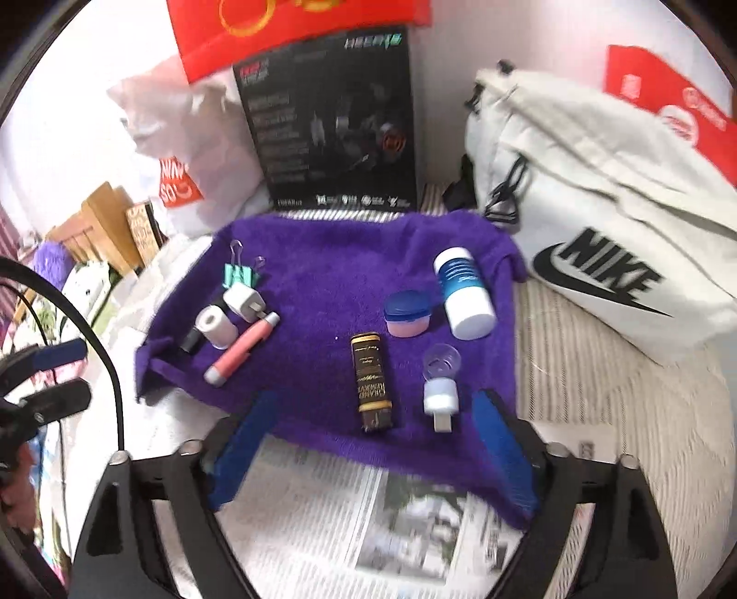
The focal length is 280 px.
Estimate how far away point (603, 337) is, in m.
0.21
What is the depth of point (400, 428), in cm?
18.4
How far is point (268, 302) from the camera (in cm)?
27.1
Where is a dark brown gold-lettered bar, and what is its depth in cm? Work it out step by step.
Pixel: (371, 383)
Endpoints: (356, 385), (386, 380)
Size in the image = sqrt((386 - 356)^2 + (385 - 380)^2) = 30 px
Real size ≈ 2.2 cm
Depth = focal length * real size / size in the image = 280 * 2.2 / 30 = 20.5 cm
